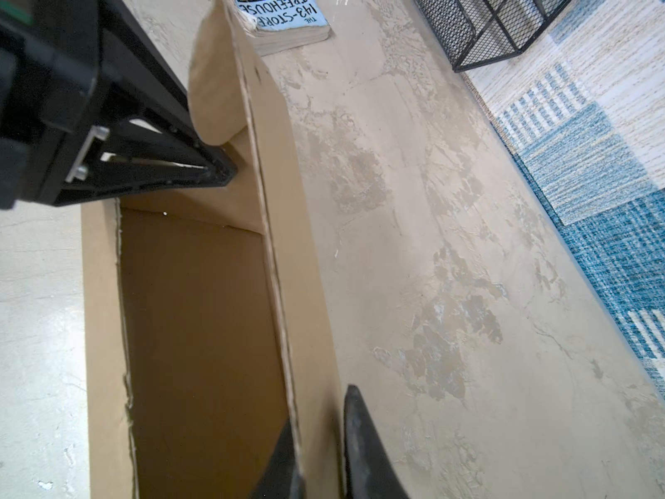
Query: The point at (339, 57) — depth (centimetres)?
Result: 40.7 cm.
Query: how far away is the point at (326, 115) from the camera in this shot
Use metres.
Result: Estimated at 0.373 m.
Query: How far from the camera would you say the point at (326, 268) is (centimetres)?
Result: Close to 31.6 cm.
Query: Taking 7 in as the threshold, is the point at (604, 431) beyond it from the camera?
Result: Yes.
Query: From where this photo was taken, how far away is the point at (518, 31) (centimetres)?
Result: That's 37.2 cm.
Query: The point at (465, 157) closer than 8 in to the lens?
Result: No.
